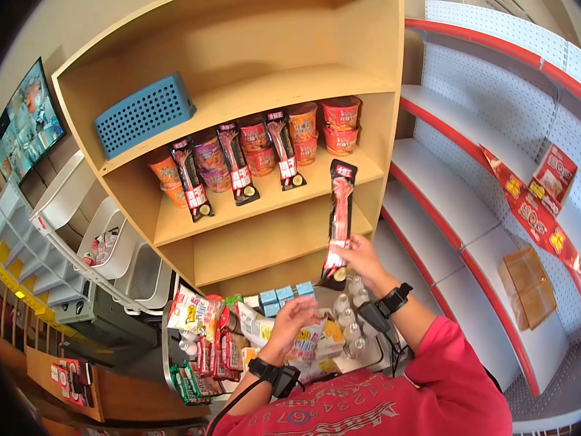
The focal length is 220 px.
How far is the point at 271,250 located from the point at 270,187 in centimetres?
32.2

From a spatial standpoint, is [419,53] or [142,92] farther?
[419,53]

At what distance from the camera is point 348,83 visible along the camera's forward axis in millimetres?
546

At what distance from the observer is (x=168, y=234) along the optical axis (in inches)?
27.39

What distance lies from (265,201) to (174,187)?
1.023 feet

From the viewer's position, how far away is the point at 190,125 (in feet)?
1.472

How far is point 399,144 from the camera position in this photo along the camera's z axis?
119.3cm

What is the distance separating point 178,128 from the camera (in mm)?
445

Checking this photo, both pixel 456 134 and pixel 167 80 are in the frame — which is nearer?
pixel 167 80

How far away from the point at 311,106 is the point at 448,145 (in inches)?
29.26

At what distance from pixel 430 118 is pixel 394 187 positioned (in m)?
0.606

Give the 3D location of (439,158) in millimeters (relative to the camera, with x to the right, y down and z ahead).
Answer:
(773, -311, 948)

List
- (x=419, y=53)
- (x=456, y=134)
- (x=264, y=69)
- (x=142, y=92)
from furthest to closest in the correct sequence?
(x=419, y=53)
(x=264, y=69)
(x=456, y=134)
(x=142, y=92)

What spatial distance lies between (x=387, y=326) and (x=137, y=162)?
0.888 meters

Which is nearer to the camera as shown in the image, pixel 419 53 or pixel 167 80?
pixel 167 80

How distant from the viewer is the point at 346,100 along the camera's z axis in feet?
2.278

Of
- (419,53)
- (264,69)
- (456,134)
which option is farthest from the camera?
(419,53)

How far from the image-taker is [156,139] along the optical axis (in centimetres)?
43.0

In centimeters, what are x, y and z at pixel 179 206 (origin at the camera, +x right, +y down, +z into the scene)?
(-39.9, -4.0, 73.4)

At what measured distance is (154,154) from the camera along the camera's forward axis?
0.666 metres

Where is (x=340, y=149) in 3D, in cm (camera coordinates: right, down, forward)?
(18.2, -25.4, 79.0)

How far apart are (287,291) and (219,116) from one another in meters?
0.538

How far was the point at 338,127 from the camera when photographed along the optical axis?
0.726 m
